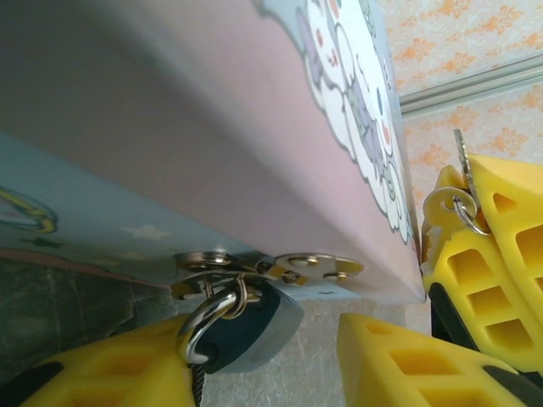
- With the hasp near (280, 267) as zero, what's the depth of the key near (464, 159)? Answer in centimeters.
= 2.7
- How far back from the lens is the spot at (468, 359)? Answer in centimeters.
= 6.4
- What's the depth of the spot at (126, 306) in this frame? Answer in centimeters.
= 9.4
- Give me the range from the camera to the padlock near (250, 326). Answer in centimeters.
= 8.5
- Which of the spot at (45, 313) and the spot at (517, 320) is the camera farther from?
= spot at (517, 320)
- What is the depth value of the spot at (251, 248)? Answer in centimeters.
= 6.6
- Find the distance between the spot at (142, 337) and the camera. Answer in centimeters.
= 7.4
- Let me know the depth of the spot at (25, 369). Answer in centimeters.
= 7.0
